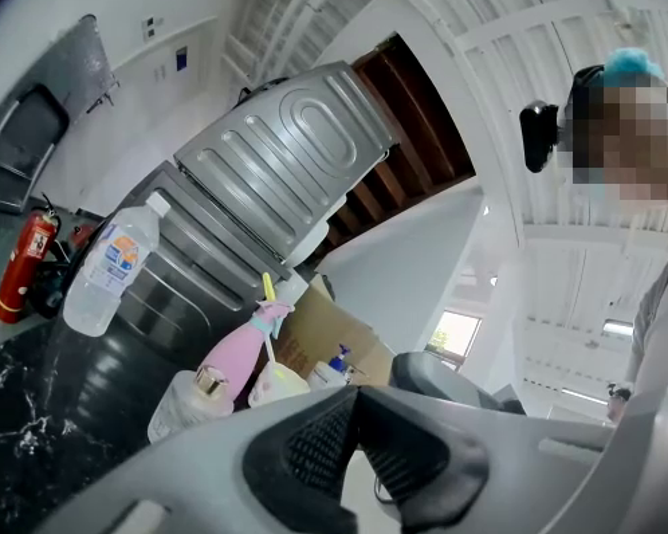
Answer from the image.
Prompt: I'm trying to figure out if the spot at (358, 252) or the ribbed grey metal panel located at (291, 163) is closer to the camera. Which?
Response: The ribbed grey metal panel located at (291, 163).

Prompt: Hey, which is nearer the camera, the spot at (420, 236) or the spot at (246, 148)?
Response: The spot at (246, 148).

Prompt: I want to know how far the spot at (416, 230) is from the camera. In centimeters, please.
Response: 181 cm.

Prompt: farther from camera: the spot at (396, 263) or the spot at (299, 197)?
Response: The spot at (396, 263).

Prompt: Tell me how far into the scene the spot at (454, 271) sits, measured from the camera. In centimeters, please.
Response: 121 cm.

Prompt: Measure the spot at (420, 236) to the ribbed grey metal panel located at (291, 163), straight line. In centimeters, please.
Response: 137 cm.

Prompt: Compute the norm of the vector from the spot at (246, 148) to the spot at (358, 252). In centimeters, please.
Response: 177 cm.

